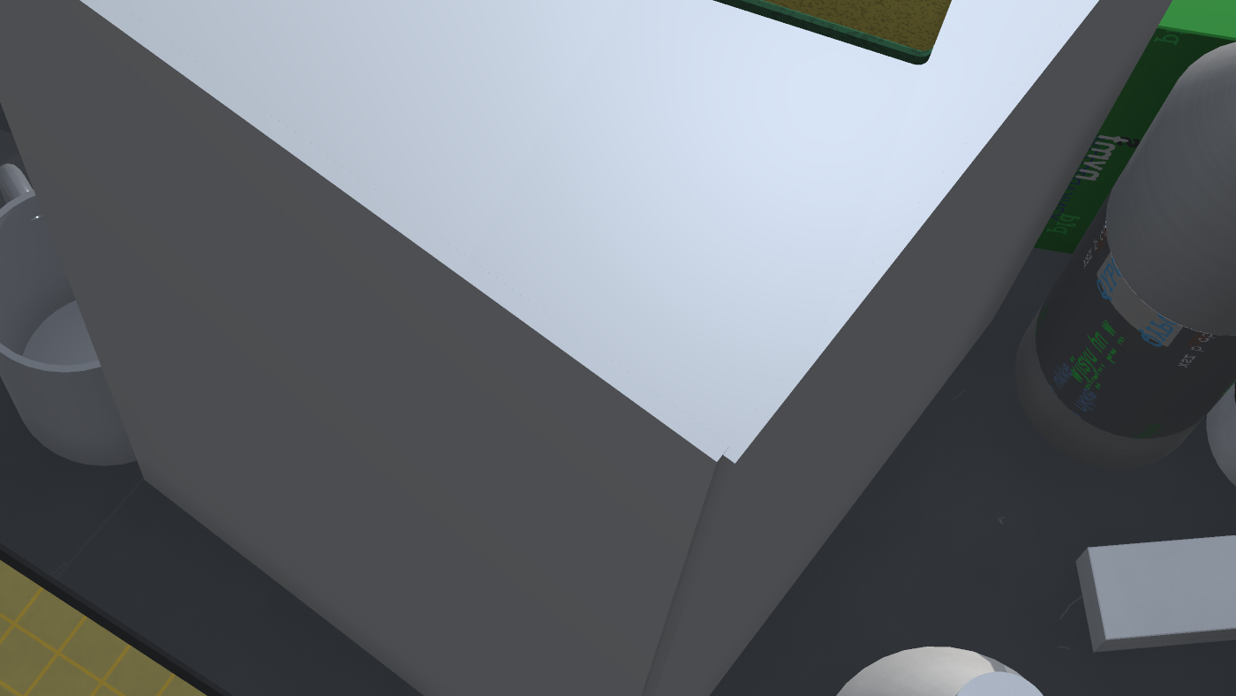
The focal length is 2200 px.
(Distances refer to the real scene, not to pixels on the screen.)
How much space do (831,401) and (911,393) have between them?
262 mm

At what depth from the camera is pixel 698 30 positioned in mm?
556

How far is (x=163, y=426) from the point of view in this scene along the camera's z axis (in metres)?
0.862

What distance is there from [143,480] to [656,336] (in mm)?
503

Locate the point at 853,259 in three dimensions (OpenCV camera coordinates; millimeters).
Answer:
(57, -22, 534)

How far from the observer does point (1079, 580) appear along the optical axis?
38.72 inches

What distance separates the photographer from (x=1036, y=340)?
3.222 feet

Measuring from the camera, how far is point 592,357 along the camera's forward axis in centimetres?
51.9

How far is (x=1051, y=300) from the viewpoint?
96.4 cm

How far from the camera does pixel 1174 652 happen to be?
38.33 inches

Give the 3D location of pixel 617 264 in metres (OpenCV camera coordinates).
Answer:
(0.000, -0.020, 0.529)

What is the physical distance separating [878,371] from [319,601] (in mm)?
337

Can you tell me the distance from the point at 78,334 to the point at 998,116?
557 millimetres

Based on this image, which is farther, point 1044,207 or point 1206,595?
point 1206,595

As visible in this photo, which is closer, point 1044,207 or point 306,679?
point 1044,207

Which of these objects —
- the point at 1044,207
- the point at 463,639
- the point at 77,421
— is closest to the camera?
the point at 463,639

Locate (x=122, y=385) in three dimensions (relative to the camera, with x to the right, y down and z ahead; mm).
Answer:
(-192, 15, 853)

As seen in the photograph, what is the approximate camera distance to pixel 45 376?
34.59 inches

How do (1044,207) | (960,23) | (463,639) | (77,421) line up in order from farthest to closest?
(77,421) → (1044,207) → (463,639) → (960,23)

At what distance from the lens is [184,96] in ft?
1.810

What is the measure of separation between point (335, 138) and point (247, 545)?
43.1 cm

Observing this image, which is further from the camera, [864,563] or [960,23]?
[864,563]

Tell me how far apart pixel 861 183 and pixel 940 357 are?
1.157 ft
